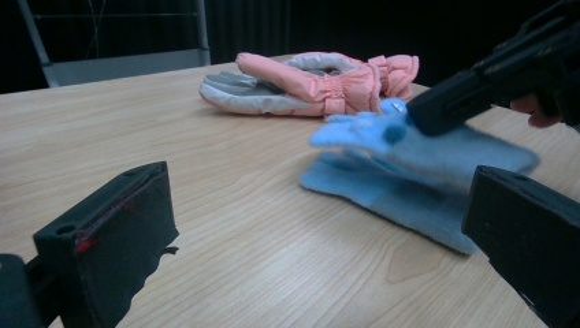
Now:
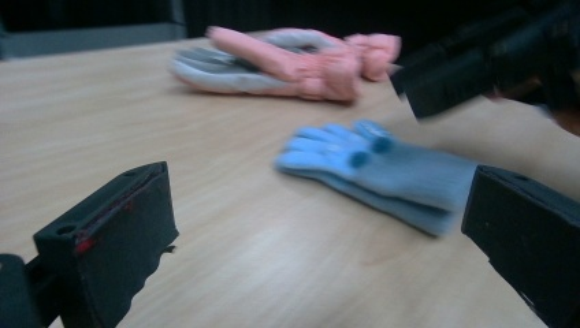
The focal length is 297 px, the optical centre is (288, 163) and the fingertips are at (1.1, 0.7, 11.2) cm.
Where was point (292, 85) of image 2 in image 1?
[314, 105]
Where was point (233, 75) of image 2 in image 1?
[258, 97]
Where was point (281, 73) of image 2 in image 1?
[303, 94]
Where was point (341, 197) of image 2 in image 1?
[366, 214]
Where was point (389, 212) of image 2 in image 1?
[415, 229]
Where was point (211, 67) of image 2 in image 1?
[237, 90]
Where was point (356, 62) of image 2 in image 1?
[377, 82]
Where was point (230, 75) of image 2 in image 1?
[255, 97]
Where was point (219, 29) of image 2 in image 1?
[245, 54]
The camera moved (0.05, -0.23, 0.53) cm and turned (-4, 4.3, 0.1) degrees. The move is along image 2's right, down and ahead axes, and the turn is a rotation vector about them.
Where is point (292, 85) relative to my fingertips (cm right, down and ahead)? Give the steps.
In image 1: (314, 105)
Lens distortion: small
Corrected for the turn = (314, 105) rotated by (4, -4.3, -0.1) degrees = (292, 83)
Parallax in y = 83 − 85 = -2 px, too small to triangulate
Depth by eye ≈ 30.9 cm
Right of the camera = (x − centre x) × depth / focal length = (292 − 288) × 30.9 / 297 = 0.4 cm
Down from the camera = (y − centre y) × depth / focal length = (85 − 163) × 30.9 / 297 = -8.1 cm
From the fingertips = (right, down, depth) − fingertips = (0.4, -8.1, 30.9) − (1.1, 0.7, 11.2) = (-0.7, -8.8, 19.7) cm
Between the fingers? no
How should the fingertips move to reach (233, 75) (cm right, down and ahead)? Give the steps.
In image 1: (258, 97)
Lens distortion: small
Corrected for the turn = (258, 97) rotated by (4, -4.3, -0.1) degrees = (234, 74)
Parallax in x = 234 − 233 = 1 px, too small to triangulate
Depth by eye ≈ 30.5 cm
Right of the camera = (x − centre x) × depth / focal length = (233 − 288) × 30.5 / 297 = -5.6 cm
Down from the camera = (y − centre y) × depth / focal length = (75 − 163) × 30.5 / 297 = -9.0 cm
From the fingertips = (right, down, depth) − fingertips = (-5.6, -9.0, 30.5) − (1.1, 0.7, 11.2) = (-6.7, -9.7, 19.3) cm
Between the fingers? no
